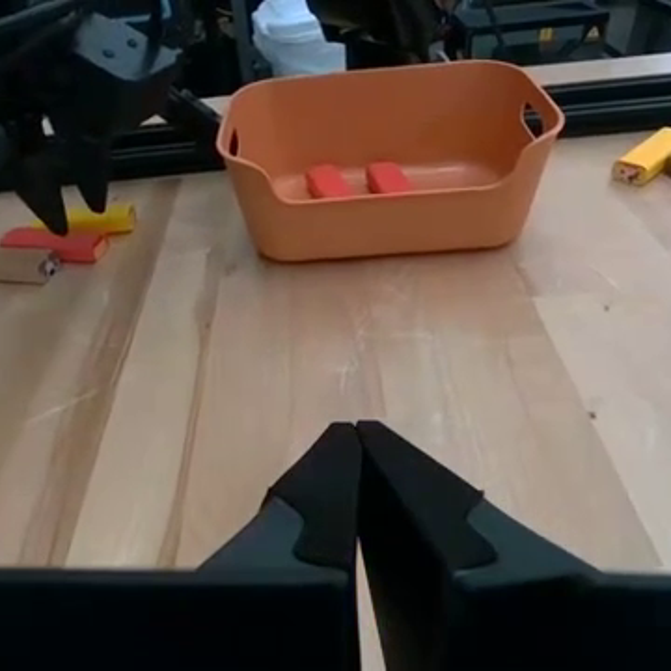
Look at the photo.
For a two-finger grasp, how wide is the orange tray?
approximately 184 millimetres
